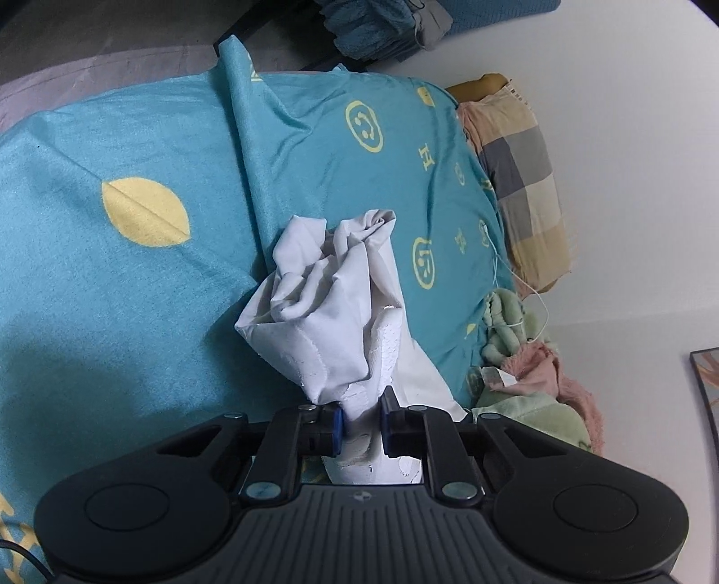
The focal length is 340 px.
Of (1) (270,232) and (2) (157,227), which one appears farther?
(1) (270,232)

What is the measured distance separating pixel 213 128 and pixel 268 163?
54 mm

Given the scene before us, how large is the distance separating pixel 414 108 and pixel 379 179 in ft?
0.901

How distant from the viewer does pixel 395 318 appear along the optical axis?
16.7 centimetres

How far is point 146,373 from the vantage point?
0.147 meters

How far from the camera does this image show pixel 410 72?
1.012 m

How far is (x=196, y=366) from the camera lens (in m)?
0.173

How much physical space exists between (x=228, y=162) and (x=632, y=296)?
1.559 m

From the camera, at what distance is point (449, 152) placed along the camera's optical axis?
61.4 cm

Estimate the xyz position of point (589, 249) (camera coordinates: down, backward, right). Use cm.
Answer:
(-25.7, -111.2, 90.8)

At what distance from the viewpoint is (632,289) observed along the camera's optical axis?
1.101 metres

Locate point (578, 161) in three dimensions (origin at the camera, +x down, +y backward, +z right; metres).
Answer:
(-0.557, -0.948, 0.783)

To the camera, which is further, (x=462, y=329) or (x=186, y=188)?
(x=462, y=329)

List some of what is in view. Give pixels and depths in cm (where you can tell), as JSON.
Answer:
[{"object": "crumpled white garment", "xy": [328, 305]}, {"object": "green soft toy", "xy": [508, 323], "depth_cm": 79.0}, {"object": "teal bedspread", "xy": [135, 292], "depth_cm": 14.6}, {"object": "pink cloth", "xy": [557, 373], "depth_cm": 65.9}, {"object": "white wall", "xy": [629, 134]}, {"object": "checked pillow", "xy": [521, 179], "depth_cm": 87.3}]

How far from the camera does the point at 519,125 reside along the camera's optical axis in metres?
0.833

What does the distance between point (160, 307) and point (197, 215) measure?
6.2 cm

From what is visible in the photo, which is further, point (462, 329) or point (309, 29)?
point (309, 29)

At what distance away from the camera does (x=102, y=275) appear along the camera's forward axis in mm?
130
